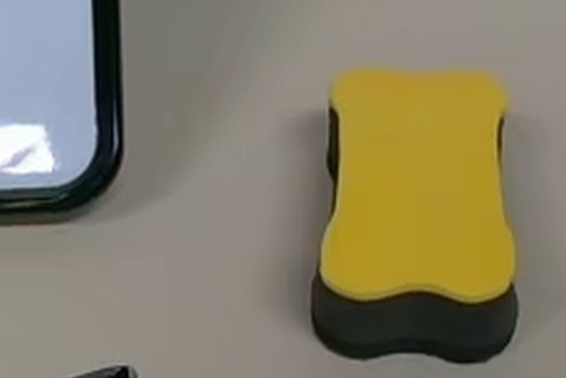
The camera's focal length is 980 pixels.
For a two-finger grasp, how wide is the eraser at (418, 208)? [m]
0.033
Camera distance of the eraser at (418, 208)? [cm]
18.2
